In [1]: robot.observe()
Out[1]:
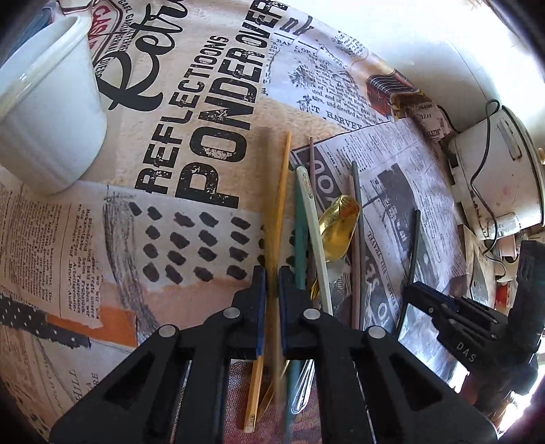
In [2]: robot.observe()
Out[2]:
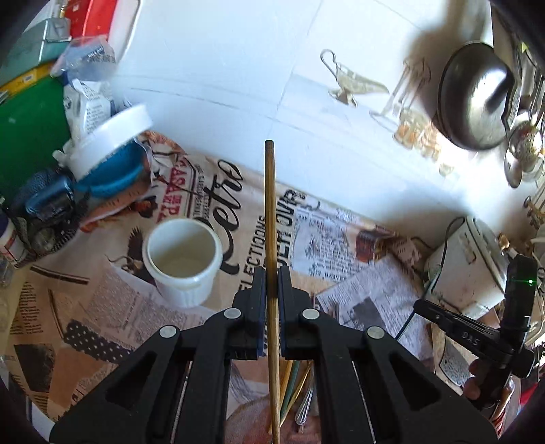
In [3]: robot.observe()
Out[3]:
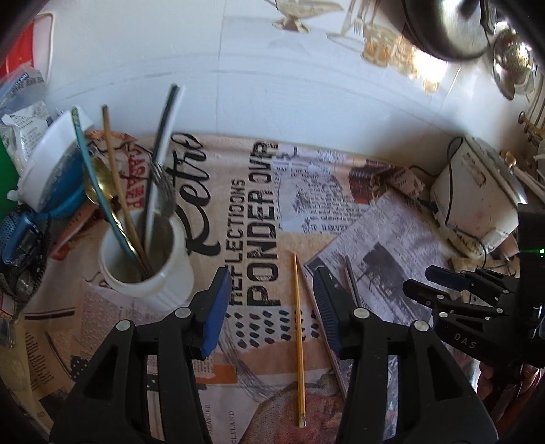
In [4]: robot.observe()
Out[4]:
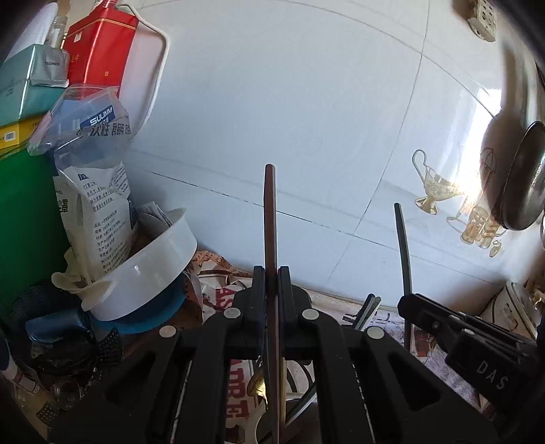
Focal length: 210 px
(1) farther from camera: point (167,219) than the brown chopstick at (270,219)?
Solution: yes
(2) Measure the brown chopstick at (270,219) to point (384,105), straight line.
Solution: 212 millimetres
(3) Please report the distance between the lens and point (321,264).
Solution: 326 millimetres
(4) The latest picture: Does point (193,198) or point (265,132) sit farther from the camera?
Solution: point (193,198)
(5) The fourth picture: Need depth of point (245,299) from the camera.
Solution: 92 millimetres
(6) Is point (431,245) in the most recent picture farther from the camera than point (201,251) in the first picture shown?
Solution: yes
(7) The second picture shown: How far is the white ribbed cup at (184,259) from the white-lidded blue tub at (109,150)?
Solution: 199 millimetres
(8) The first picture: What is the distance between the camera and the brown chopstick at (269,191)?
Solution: 143 millimetres
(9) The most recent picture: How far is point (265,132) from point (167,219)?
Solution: 156 millimetres
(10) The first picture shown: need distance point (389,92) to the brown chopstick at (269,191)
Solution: 323 millimetres
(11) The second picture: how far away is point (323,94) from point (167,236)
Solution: 320 millimetres
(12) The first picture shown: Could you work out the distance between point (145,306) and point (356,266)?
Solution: 151 millimetres
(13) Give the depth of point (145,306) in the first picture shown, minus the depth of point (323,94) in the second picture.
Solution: -205 millimetres
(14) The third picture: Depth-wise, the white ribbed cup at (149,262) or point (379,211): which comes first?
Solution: the white ribbed cup at (149,262)
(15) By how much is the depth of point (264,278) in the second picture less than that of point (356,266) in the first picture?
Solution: 41 millimetres
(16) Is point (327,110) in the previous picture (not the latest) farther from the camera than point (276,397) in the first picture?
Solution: yes
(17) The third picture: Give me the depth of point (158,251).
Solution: 194 millimetres
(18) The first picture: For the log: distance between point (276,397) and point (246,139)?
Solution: 186 millimetres
